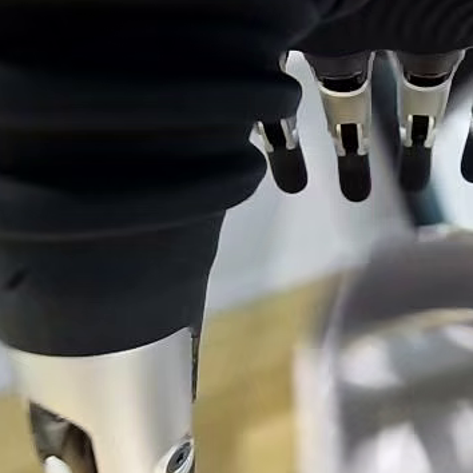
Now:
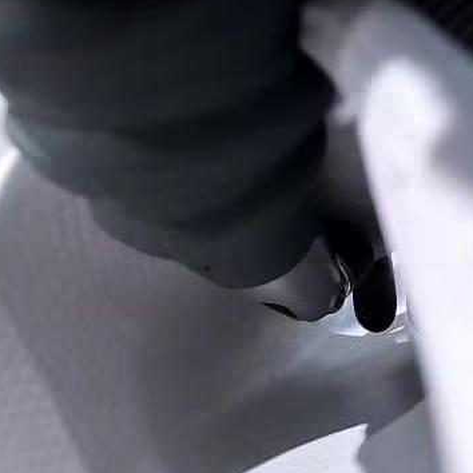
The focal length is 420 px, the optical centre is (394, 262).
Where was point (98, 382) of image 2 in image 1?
out of view
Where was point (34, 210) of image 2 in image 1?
out of view
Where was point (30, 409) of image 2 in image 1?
out of view
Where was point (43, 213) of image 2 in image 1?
out of view
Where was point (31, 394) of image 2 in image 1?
out of view
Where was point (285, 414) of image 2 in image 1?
out of view
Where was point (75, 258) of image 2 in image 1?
out of view
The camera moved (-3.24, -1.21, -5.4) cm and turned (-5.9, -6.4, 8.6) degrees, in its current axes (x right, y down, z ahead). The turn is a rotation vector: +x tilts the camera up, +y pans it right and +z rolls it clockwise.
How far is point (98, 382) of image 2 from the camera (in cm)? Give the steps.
Same point in image 1: out of view, so can't triangulate
Depth ≈ 10.8 cm
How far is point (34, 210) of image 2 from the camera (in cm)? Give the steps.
Same point in image 1: out of view, so can't triangulate
Depth ≈ 10.0 cm
